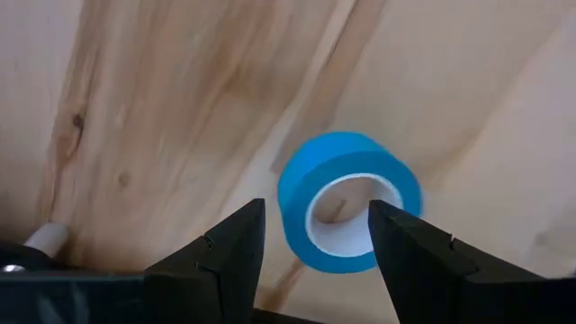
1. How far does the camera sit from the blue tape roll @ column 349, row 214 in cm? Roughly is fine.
It's about 16 centimetres away.
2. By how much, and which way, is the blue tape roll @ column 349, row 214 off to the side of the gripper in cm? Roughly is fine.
2 centimetres to the right, approximately.
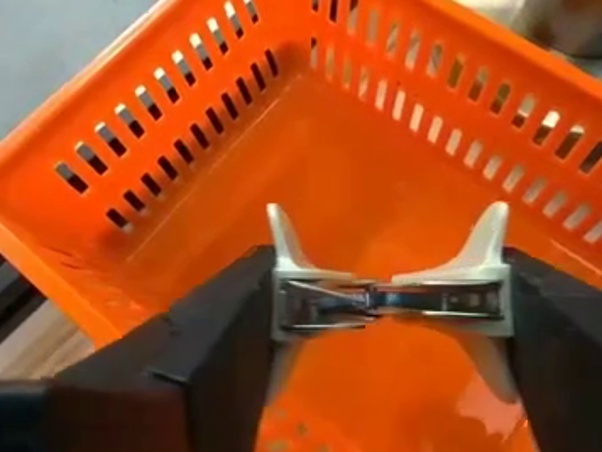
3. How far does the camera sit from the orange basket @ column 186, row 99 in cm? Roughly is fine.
It's about 16 centimetres away.
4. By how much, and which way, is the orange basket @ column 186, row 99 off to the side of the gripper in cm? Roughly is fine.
6 centimetres to the left, approximately.
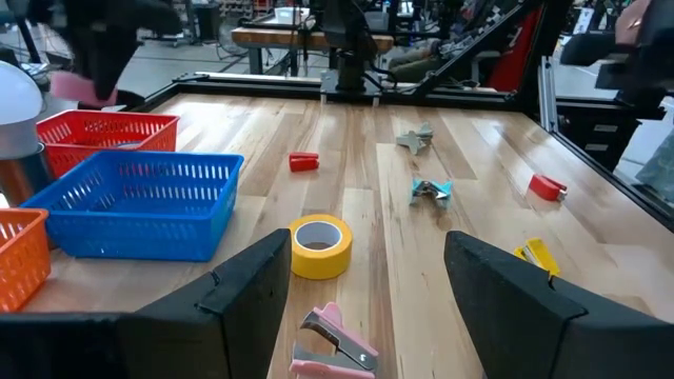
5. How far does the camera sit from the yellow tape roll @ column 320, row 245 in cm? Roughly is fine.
It's about 32 centimetres away.
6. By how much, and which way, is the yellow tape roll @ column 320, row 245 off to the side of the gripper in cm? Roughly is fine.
3 centimetres to the left, approximately.
